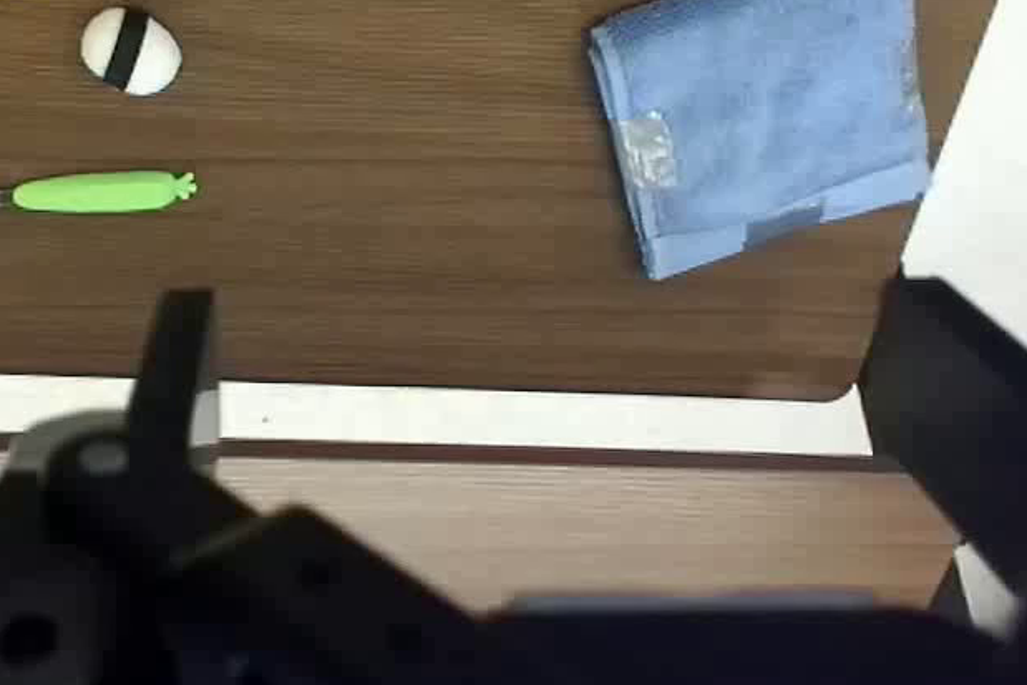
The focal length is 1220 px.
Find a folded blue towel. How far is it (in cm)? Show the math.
Position in the image: (762, 100)
Edge pixels: (614, 153), (917, 60)
Size in the image = √((917 − 614)² + (153 − 60)²) = 317 px
Physical size ≈ 17.1 cm
Depth = focal length × physical size ÷ size in the image = 1220 × 17.1 ÷ 317 = 65.8 cm
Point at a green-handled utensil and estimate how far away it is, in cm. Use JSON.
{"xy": [102, 191], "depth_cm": 66.1}
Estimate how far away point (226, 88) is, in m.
0.644
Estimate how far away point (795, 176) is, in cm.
68.1
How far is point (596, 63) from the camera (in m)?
0.636
